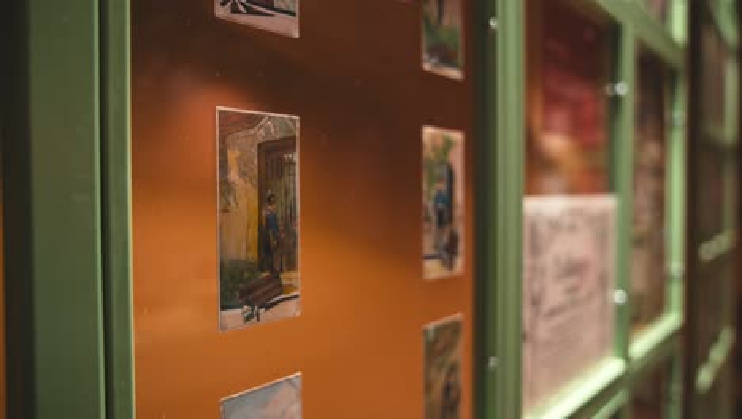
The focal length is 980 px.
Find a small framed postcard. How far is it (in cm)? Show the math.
Position in the image: (257, 218)
Edges: (257, 113), (257, 322)
Size in pixels = 322 - 113 = 209 px
Physical size ≈ 13.3 cm
Distance = focal length · physical size / size in pixels = 980 · 13.3 / 209 = 62.4 cm
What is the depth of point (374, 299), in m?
0.714
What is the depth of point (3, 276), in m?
0.526
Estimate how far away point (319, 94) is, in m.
0.659
